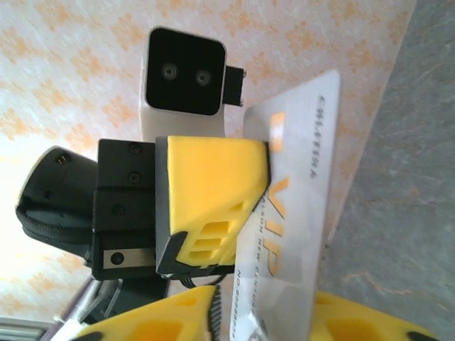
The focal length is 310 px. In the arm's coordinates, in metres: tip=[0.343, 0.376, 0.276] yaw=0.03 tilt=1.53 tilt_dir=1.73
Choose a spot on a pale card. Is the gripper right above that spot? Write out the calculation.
Pale card: at (300, 179)
Going straight down, the gripper lands at: (254, 298)
Offset right in the picture: about 0.043 m
Offset up in the picture: about 0.003 m
Picture right, in the arm's axes = (cos(yaw), sin(yaw)) = (cos(0.03), sin(0.03)) = (1.000, 0.030)
Picture up, in the arm's axes = (-sin(yaw), cos(yaw)) = (-0.030, 1.000)
Move = offset right * picture right + offset up * picture up = 0.043 * (1.000, 0.030) + 0.003 * (-0.030, 1.000) = (0.043, 0.004) m
New position = tip + move = (0.343, 0.376) + (0.043, 0.004) = (0.386, 0.380) m
Distance to move = sqrt(0.043^2 + 0.004^2) = 0.043 m
Lined up (within 0.02 m)? 0.043 >= 0.02, so no
